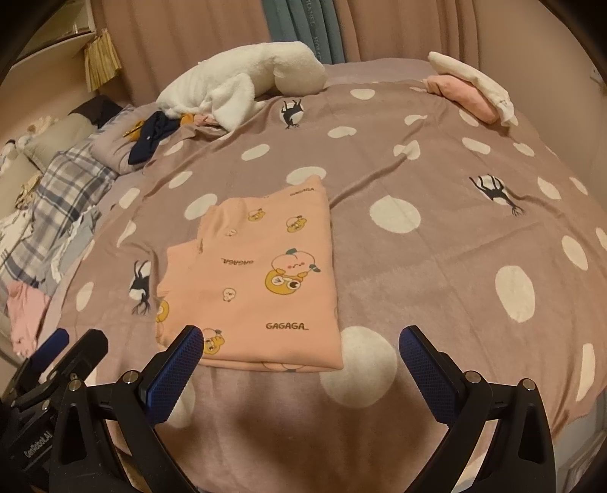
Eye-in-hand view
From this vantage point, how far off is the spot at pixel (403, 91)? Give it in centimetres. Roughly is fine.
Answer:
47
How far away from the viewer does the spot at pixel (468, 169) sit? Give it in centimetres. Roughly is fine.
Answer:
31
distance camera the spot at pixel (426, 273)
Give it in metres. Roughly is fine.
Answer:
0.21
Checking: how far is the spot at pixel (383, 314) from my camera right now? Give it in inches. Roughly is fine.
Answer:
8
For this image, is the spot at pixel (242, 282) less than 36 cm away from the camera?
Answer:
yes
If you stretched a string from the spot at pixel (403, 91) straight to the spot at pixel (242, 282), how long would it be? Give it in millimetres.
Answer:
637
